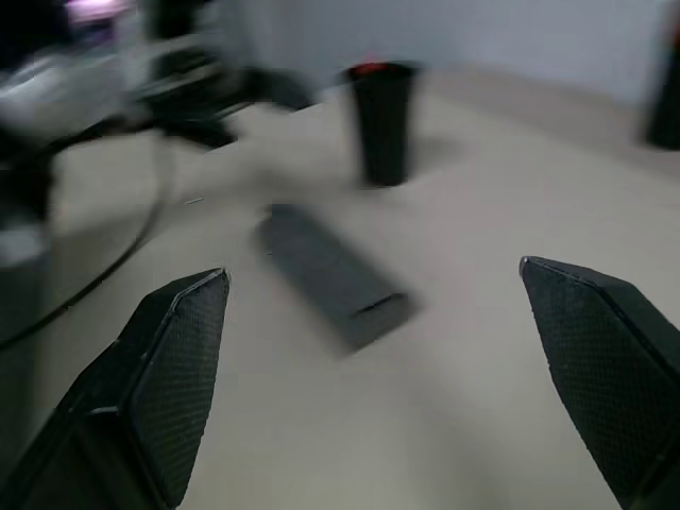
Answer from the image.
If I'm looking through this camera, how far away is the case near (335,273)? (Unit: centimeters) About 32.0cm.
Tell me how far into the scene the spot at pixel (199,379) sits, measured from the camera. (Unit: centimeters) About 7.8cm.
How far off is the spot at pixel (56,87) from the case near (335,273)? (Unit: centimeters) About 25.5cm.
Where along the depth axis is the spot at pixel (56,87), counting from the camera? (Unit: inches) About 12.4in.
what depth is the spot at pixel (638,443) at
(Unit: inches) About 2.5in.
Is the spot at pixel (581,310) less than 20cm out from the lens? Yes.
